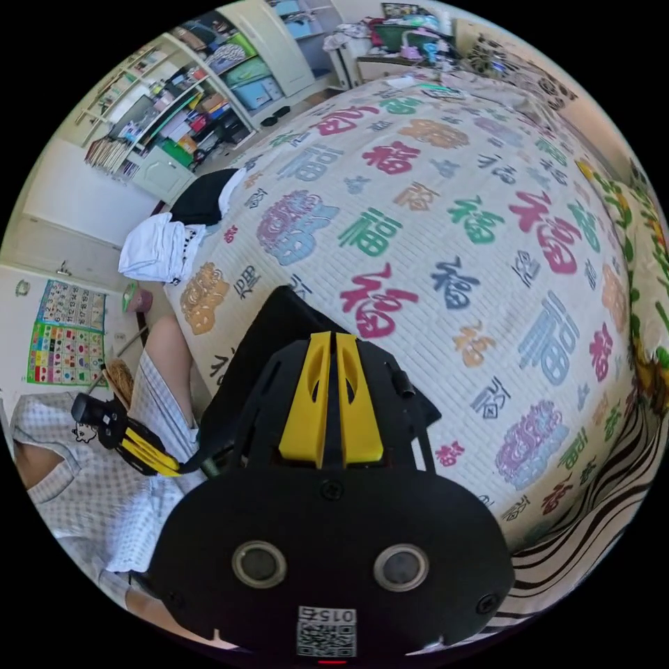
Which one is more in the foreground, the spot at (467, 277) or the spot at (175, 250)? the spot at (467, 277)
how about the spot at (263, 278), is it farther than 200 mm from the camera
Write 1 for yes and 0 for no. 1
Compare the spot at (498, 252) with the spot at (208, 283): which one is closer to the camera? the spot at (498, 252)
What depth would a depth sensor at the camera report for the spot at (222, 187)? 409 mm
